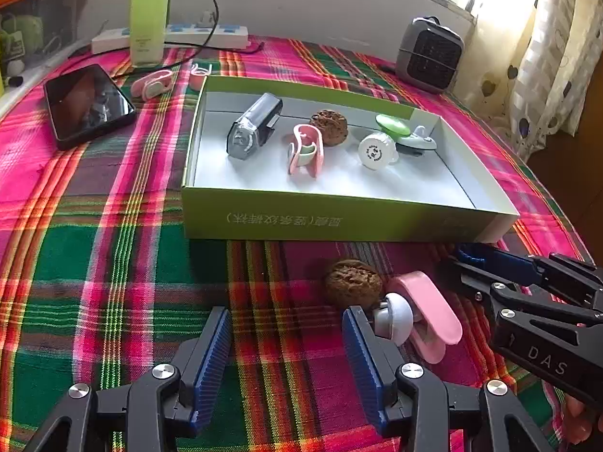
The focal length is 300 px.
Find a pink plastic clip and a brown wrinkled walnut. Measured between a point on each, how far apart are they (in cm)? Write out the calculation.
Pink plastic clip: at (431, 311), depth ≈ 12.7 cm
Brown wrinkled walnut: at (354, 282), depth ≈ 13.0 cm
Difference across the image ≈ 4.2 cm
Depth difference = 13.0 − 12.7 = 0.3 cm
Total distance = √(difference across the image² + depth difference²) = √(4.2² + 0.3²) = 4.2 cm
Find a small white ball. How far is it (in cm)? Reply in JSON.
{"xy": [397, 321], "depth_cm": 12.2}
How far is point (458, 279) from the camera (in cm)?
15.3
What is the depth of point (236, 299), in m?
0.138
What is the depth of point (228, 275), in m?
0.145
